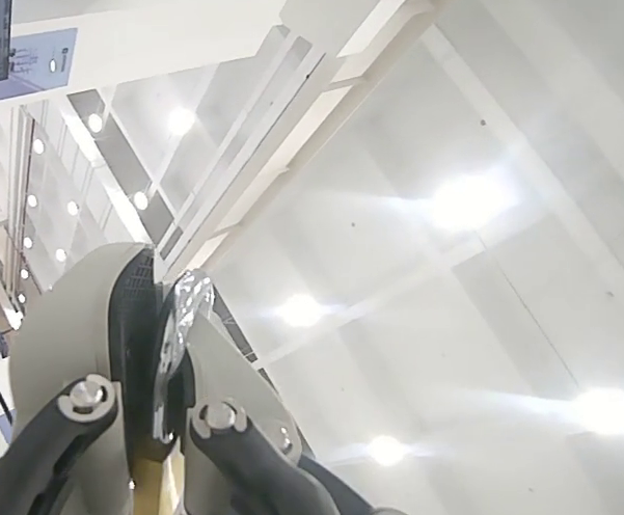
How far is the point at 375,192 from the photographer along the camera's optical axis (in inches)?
304.44

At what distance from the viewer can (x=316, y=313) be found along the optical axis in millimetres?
8753

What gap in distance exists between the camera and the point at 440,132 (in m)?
7.082

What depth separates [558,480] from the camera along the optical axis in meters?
7.352

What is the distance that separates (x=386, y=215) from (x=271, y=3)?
383.1 centimetres

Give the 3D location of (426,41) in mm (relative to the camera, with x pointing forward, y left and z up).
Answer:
(6719, -1330, 2606)

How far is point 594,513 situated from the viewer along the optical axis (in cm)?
717.0

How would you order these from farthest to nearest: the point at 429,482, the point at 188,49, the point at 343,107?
the point at 429,482
the point at 343,107
the point at 188,49

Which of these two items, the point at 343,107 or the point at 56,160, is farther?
the point at 56,160

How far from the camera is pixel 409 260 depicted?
7.764 m

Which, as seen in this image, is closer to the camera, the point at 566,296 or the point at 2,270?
the point at 566,296

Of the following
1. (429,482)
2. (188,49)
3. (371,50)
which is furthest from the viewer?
(429,482)

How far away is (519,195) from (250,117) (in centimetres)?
359.0

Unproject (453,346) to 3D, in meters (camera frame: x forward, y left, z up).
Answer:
(7.739, -1.946, -1.270)

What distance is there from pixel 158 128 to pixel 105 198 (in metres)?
1.601

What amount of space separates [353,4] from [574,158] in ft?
10.634

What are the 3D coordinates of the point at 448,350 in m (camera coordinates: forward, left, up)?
(7.775, -1.889, -1.338)

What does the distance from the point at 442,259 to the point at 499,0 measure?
10.273 ft

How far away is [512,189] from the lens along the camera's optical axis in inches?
271.90

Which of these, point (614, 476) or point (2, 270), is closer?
point (614, 476)

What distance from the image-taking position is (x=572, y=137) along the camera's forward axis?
252.02 inches

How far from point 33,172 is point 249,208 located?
4.378 meters

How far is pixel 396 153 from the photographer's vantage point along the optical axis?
7.434 m
